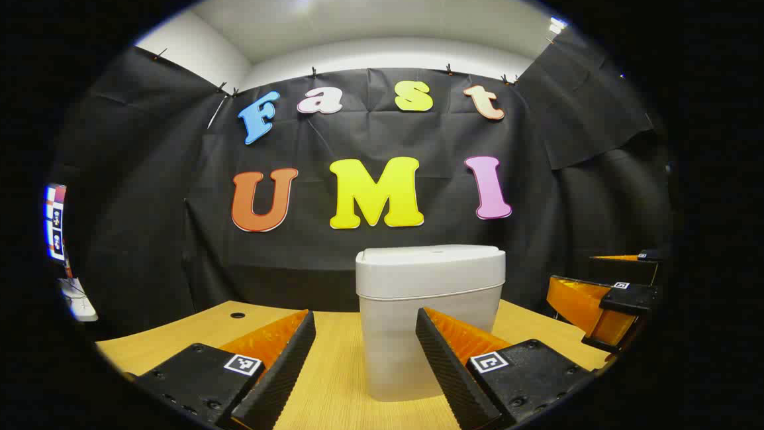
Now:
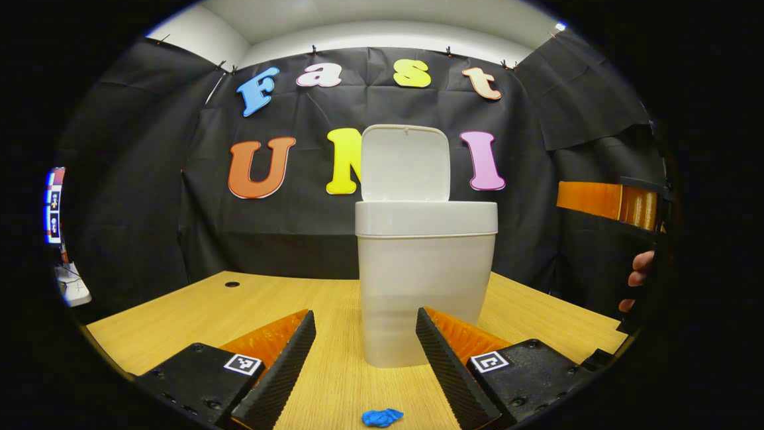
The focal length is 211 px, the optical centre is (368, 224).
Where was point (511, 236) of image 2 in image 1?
[519, 261]
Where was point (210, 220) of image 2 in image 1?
[214, 250]
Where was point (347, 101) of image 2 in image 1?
[348, 128]
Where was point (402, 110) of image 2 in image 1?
[404, 138]
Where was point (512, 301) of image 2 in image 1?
[519, 331]
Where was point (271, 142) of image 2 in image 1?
[273, 174]
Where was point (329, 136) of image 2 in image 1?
[331, 167]
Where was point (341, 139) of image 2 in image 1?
[343, 171]
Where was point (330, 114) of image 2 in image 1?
[331, 143]
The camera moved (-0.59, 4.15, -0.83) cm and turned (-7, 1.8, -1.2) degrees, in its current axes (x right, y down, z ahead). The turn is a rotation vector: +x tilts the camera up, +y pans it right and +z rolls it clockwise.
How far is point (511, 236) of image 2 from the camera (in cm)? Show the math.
In image 1: (519, 261)
Lens distortion: too large to triangulate
Depth ≈ 72.0 cm
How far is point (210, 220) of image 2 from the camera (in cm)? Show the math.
In image 1: (214, 250)
Lens distortion: too large to triangulate
Depth ≈ 67.5 cm
